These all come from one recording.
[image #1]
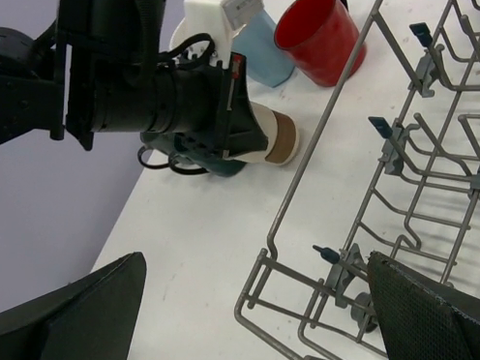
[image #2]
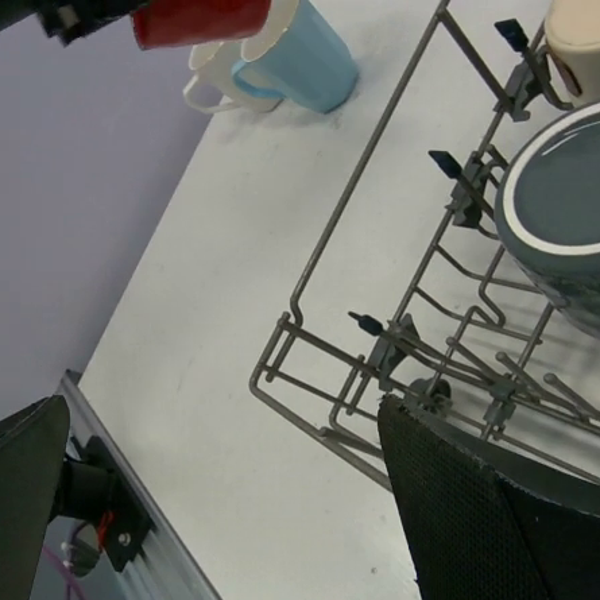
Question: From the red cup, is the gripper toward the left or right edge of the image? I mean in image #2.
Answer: Right.

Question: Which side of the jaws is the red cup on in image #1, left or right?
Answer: Right.

